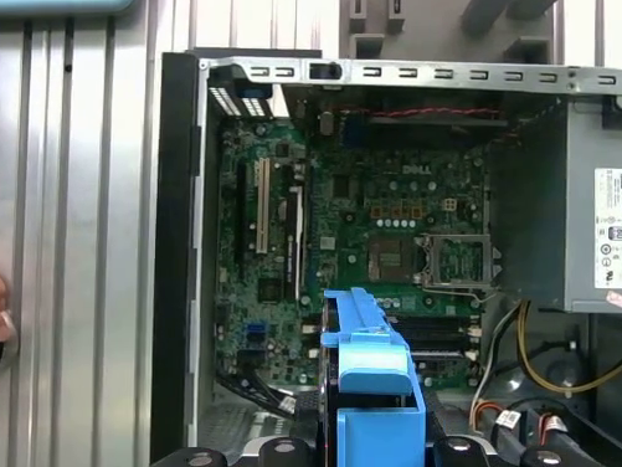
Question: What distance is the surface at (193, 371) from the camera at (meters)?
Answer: Approx. 0.30 meters.

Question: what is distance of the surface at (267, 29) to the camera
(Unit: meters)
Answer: Approx. 0.48 meters.

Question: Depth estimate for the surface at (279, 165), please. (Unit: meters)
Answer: Approx. 0.45 meters.

